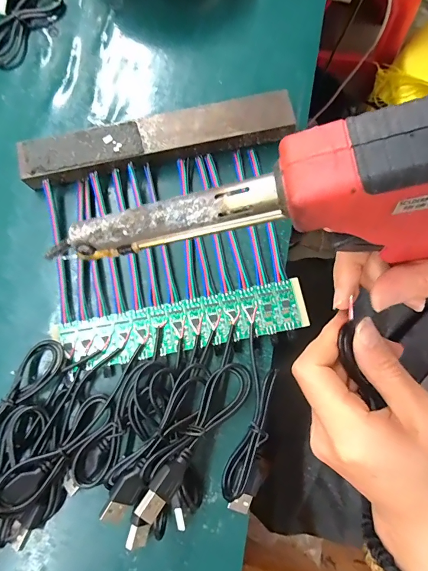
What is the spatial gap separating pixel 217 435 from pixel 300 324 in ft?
0.288

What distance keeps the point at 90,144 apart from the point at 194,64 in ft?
0.356

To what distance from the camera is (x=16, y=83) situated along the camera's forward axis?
0.267 m

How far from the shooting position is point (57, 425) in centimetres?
21.5

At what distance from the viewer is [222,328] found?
0.748 ft

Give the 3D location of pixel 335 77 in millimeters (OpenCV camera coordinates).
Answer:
(340, -583, 980)

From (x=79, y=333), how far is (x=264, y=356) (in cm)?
12.2

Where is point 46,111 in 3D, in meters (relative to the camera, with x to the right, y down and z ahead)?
(-0.124, -0.130, 0.261)

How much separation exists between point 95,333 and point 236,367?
0.312ft

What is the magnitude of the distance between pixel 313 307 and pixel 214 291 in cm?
6.6

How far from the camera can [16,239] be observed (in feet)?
0.805

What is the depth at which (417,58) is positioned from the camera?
1018 millimetres

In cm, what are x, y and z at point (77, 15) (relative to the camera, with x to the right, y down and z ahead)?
(-10.9, -21.5, 27.9)

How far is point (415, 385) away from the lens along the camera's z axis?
0.573 feet

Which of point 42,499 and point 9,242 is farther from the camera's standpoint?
point 9,242

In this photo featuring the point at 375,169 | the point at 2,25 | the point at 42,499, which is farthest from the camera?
the point at 2,25

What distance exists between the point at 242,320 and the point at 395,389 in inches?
3.76

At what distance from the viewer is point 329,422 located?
16.5 cm

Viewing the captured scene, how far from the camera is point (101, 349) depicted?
226mm

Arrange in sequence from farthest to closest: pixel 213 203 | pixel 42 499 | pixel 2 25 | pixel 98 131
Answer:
pixel 2 25 > pixel 98 131 > pixel 42 499 > pixel 213 203

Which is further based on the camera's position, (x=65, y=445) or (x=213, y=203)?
(x=65, y=445)

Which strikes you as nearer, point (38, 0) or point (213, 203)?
point (213, 203)

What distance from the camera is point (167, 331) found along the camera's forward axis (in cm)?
22.9
